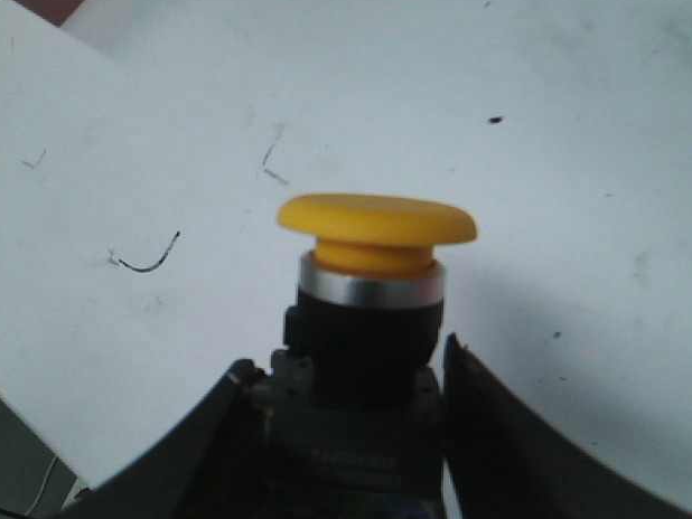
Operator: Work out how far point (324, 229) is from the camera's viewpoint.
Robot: 89 millimeters
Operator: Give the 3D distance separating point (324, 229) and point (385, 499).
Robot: 45 millimeters
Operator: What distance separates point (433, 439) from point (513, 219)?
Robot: 182 millimeters
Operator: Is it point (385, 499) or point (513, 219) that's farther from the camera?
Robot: Point (513, 219)
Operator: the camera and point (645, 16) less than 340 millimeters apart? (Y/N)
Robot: Y
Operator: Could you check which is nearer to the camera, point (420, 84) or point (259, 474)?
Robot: Point (259, 474)
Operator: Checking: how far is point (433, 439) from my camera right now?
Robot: 89 millimeters
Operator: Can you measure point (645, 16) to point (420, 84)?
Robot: 103 millimeters
